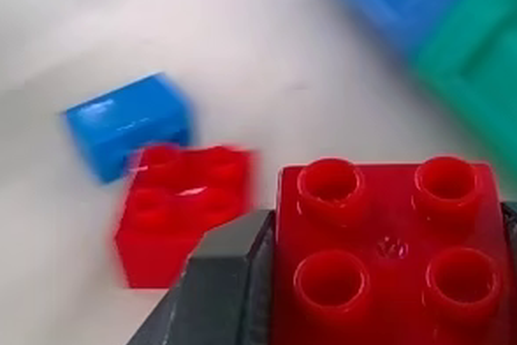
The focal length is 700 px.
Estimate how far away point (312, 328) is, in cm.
8.4
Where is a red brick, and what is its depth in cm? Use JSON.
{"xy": [396, 287], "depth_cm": 8.7}
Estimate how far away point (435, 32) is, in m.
0.20
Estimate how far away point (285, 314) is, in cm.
8.5
